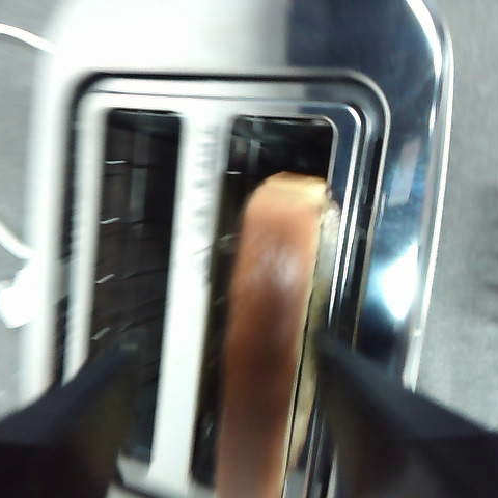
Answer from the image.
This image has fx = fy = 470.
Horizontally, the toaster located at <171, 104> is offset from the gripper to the left.
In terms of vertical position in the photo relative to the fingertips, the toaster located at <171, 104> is further up.
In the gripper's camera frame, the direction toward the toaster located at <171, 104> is up.
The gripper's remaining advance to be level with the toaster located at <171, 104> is 6.8 cm.
